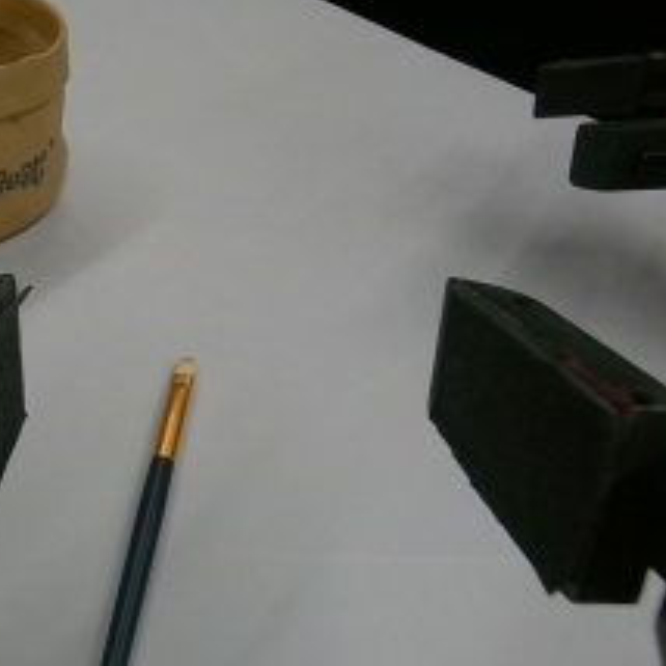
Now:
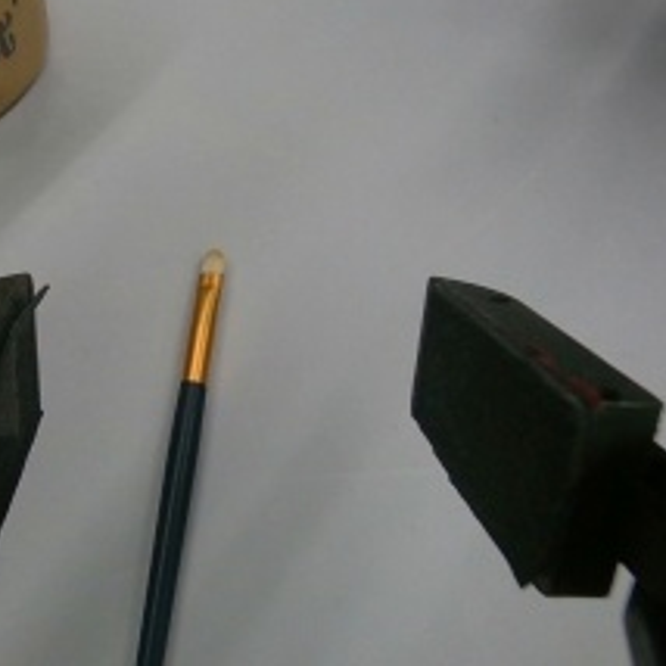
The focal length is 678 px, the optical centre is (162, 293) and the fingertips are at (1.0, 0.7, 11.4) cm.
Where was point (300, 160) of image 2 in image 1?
[261, 300]
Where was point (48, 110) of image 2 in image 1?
[54, 237]
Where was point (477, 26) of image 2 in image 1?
[403, 223]
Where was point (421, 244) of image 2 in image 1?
[359, 373]
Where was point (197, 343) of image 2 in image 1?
[168, 428]
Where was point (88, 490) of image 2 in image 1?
[59, 542]
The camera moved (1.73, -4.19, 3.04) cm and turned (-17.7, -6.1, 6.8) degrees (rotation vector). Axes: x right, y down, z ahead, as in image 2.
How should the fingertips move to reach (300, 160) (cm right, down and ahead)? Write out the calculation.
Same point in image 1: (261, 300)
Lens distortion: small
Corrected for the turn = (261, 300) rotated by (17.7, 6.1, -6.8) degrees = (331, 65)
Parallax in y = 65 − 160 = -95 px
Pixels from centre = 65 − 293 = -228 px
Depth = (focal length × move down − pixels from centre × move ahead) ÷ parallax = (678 × (-4.19) − (-228) × 3.04) ÷ (-95) = (-2840.82 − (-693.12)) ÷ (-95) = -2147.7 ÷ (-95) = 22.6 cm
Right of the camera = (x − centre x) × depth ÷ focal length = (300 − 162) × 22.6 ÷ 678 = 4.6 cm
Down from the camera = (y − centre y) × depth ÷ focal length = (160 − 293) × 22.6 ÷ 678 = -4.4 cm
From the fingertips = (right, down, depth) − fingertips = (4.6, -4.4, 22.6) − (1.0, 0.7, 11.4) = (3.6, -5.1, 11.2) cm
Between the fingers? no
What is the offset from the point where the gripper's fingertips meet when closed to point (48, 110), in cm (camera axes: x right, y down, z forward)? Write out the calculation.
Same point in image 1: (54, 237)
Lens distortion: small
Corrected for the turn = (54, 237) rotated by (17.7, 6.1, -6.8) degrees = (103, 26)
Parallax in y = 26 − 110 = -84 px
Pixels from centre = 26 − 293 = -267 px
Depth = (focal length × move down − pixels from centre × move ahead) ÷ parallax = (678 × (-4.19) − (-267) × 3.04) ÷ (-84) = (-2840.82 − (-811.68)) ÷ (-84) = -2029.14 ÷ (-84) = 24.2 cm
Right of the camera = (x − centre x) × depth ÷ focal length = (48 − 162) × 24.2 ÷ 678 = -4.1 cm
Down from the camera = (y − centre y) × depth ÷ focal length = (110 − 293) × 24.2 ÷ 678 = -6.5 cm
From the fingertips = (right, down, depth) − fingertips = (-4.1, -6.5, 24.2) − (1.0, 0.7, 11.4) = (-5.1, -7.2, 12.8) cm
Between the fingers? no
